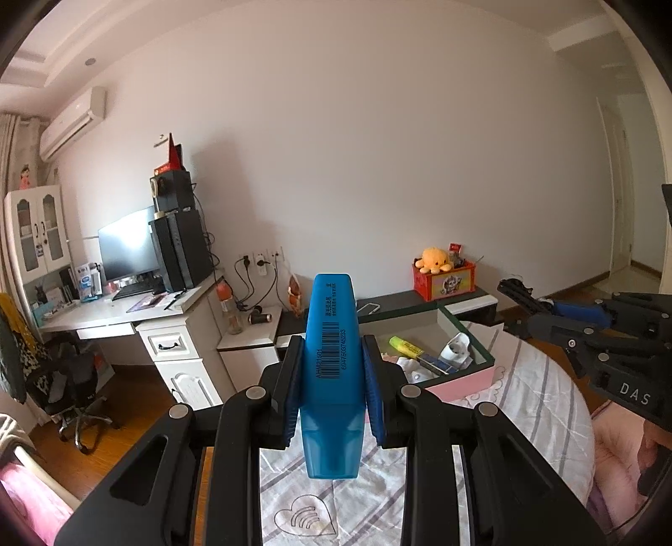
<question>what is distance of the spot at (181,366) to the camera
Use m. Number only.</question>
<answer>1.0</answer>
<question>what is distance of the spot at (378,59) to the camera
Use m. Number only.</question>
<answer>1.1</answer>
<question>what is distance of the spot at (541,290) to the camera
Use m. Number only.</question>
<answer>1.6</answer>
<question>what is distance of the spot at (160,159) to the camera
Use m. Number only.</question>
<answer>1.0</answer>
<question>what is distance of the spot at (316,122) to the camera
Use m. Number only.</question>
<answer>1.2</answer>
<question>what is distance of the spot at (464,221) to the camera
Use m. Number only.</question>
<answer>1.4</answer>
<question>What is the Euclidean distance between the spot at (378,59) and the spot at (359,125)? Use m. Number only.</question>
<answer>0.5</answer>
